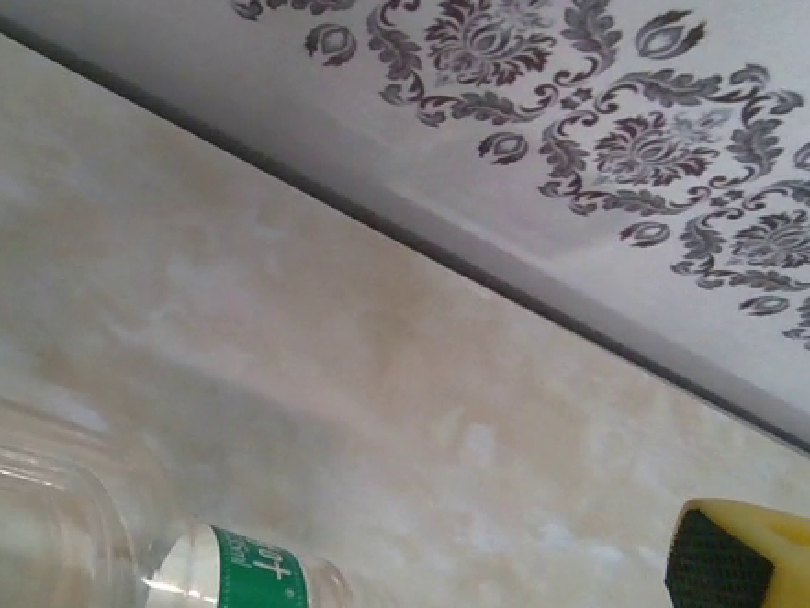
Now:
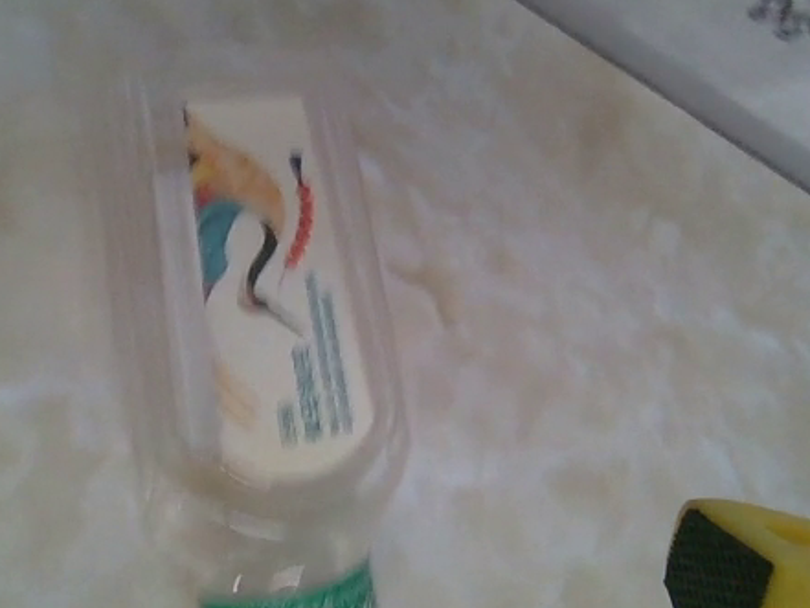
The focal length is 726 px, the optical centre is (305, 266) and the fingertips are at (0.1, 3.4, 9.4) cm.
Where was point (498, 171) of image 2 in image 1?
[266, 399]
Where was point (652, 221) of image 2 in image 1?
[462, 427]
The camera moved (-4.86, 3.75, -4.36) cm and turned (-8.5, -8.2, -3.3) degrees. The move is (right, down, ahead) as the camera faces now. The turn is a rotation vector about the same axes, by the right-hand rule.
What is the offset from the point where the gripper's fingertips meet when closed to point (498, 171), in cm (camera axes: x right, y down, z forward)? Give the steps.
Same point in image 1: (266, 399)
Lens distortion: small
Without the rotation = (266, 399) rotated by (8.5, 8.2, 3.3) degrees = (366, 290)
Parallax in x = 366 - 498 = -132 px
Pixels from centre = 366 - 305 = 61 px
Depth = (focal length · move right - pixels from centre · move ahead) / parallax = (726 · (-4.86) - 61 · (-4.36)) / (-132) = (-3528.36 - (-265.96)) / (-132) = -3262.4 / (-132) = 24.7 cm
Right of the camera = (x - centre x) · depth / focal length = (498 - 305) · 24.7 / 726 = 6.6 cm
Down from the camera = (y - centre y) · depth / focal length = (171 - 266) · 24.7 / 726 = -3.2 cm
Offset = (right, down, depth) - fingertips = (6.6, -3.2, 24.7) - (0.1, 3.4, 9.4) = (6.5, -6.6, 15.3) cm
Between the fingers? no
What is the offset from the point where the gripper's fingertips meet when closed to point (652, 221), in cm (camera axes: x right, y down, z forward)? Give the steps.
Same point in image 1: (462, 427)
Lens distortion: small
Without the rotation = (462, 427) rotated by (8.5, 8.2, 3.3) degrees = (563, 333)
Parallax in y = 333 - 221 = 112 px
Pixels from centre = 333 - 266 = 67 px
Depth = (focal length · move down - pixels from centre · move ahead) / parallax = (726 · 3.75 - 67 · (-4.36)) / 112 = (2722.5 - (-292.12)) / 112 = 3014.62 / 112 = 26.9 cm
Right of the camera = (x - centre x) · depth / focal length = (652 - 305) · 26.9 / 726 = 12.9 cm
Down from the camera = (y - centre y) · depth / focal length = (221 - 266) · 26.9 / 726 = -1.7 cm
Offset = (right, down, depth) - fingertips = (12.9, -1.7, 26.9) - (0.1, 3.4, 9.4) = (12.8, -5.1, 17.5) cm
Between the fingers? no
